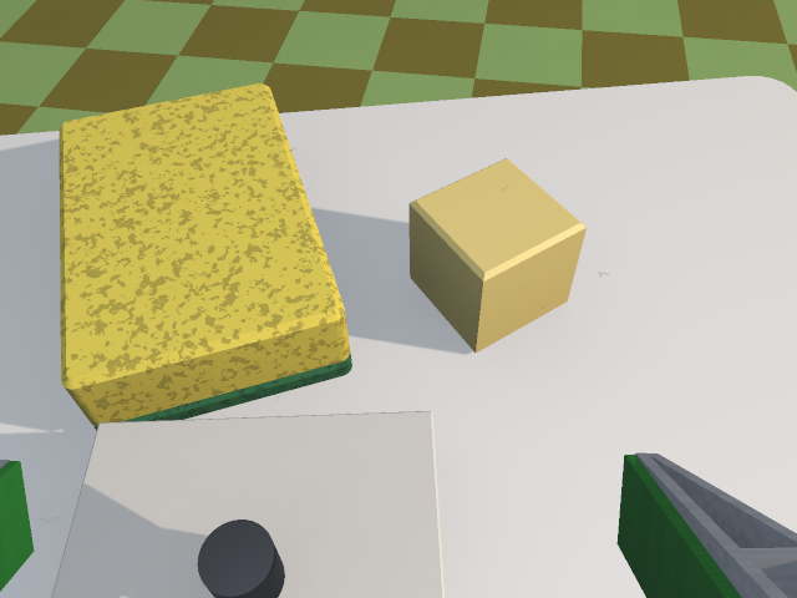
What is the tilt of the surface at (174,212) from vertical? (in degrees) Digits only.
90
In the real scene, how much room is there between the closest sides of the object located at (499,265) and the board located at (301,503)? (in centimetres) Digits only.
3
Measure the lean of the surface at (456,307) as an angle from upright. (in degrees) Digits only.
0
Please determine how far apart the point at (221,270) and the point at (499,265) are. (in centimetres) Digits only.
7
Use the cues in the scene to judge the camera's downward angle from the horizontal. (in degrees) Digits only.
51
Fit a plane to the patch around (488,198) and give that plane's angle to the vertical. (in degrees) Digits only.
90
